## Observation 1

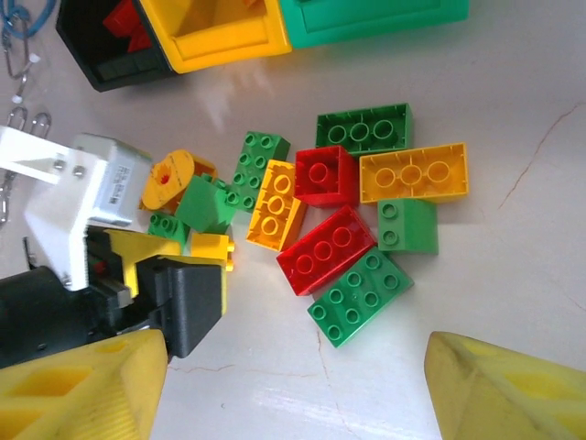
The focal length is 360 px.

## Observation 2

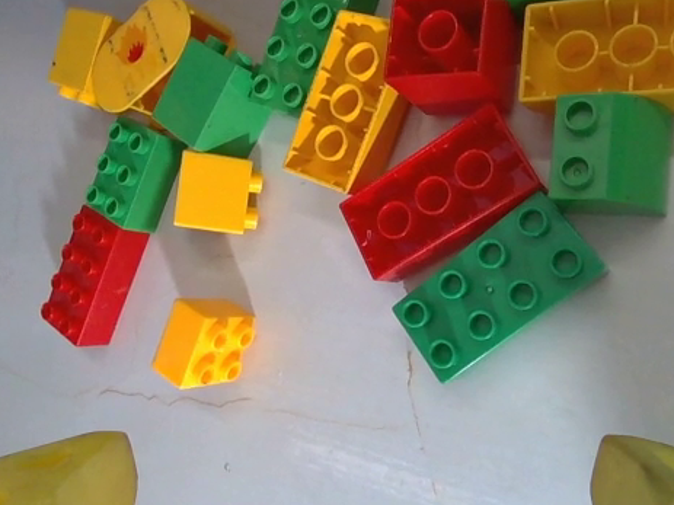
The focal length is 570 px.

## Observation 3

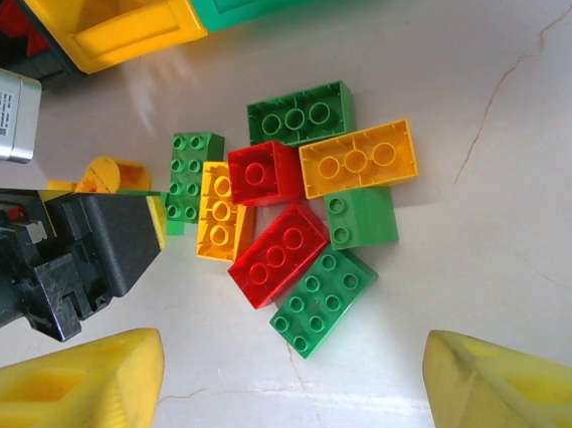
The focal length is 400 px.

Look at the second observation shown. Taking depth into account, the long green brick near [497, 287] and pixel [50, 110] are 0.287 m apart.
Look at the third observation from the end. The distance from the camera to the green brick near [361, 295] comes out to 0.226 m.
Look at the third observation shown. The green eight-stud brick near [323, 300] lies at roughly 0.227 m from the camera.
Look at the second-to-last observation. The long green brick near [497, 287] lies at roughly 0.180 m from the camera.
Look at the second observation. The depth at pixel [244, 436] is 0.249 m.
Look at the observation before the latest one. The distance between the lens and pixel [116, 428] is 0.290 m.
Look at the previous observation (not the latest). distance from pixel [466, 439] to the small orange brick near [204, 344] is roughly 0.107 m
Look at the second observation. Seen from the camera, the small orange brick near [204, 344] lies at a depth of 0.228 m.
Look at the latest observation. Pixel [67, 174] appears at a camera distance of 0.363 m.
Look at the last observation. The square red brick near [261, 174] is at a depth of 0.232 m.
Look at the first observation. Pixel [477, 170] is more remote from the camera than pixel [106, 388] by 0.158 m.
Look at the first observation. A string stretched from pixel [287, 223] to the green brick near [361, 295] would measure 0.071 m.
